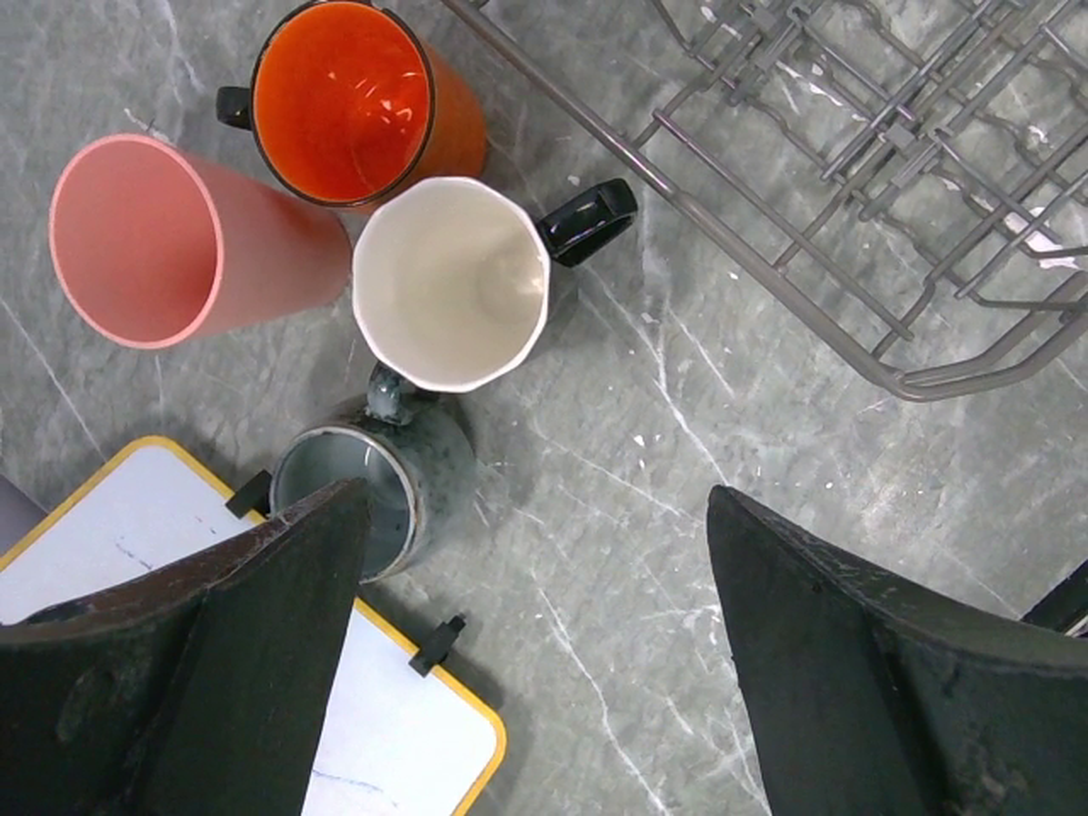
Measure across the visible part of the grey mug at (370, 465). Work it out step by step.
Real size ≈ 7.9 cm
Endpoints: (320, 425), (447, 528)
Size in the image = √((447 − 320)² + (528 − 425)²) = 164 px
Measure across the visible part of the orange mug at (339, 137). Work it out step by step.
Real size ≈ 8.8 cm
Endpoints: (289, 188), (429, 48)
Size in the image = √((429 − 289)² + (188 − 48)²) = 198 px
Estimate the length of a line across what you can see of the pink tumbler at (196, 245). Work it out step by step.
Real size ≈ 8.2 cm
Endpoints: (157, 347), (227, 168)
Size in the image = √((227 − 157)² + (347 − 168)²) = 192 px
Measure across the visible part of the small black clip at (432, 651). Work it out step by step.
Real size ≈ 4.1 cm
Endpoints: (418, 672), (459, 615)
Size in the image = √((459 − 418)² + (672 − 615)²) = 70 px
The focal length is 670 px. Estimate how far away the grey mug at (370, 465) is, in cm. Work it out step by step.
Depth = focal length × real size / size in the image = 670 × 7.9 / 164 = 32.3 cm
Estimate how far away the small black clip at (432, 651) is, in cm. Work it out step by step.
Depth = focal length × real size / size in the image = 670 × 4.1 / 70 = 39.2 cm
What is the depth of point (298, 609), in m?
0.104
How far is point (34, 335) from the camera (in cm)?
45.6
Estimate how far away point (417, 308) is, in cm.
30.2
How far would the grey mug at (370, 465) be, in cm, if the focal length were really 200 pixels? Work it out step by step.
Depth = focal length × real size / size in the image = 200 × 7.9 / 164 = 9.6 cm
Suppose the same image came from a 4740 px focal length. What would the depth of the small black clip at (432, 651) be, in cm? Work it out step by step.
Depth = focal length × real size / size in the image = 4740 × 4.1 / 70 = 277.6 cm
